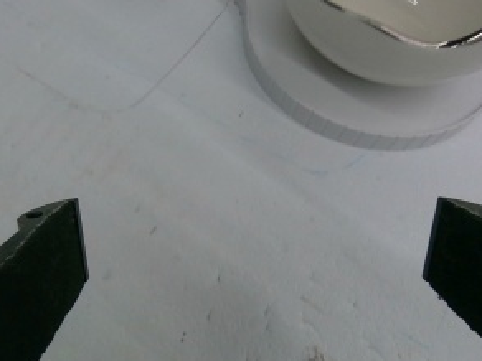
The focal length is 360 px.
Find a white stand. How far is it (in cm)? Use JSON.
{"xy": [375, 116], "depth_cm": 20.7}
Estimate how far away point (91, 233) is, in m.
0.19
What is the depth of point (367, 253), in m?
0.19
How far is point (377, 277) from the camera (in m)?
0.19
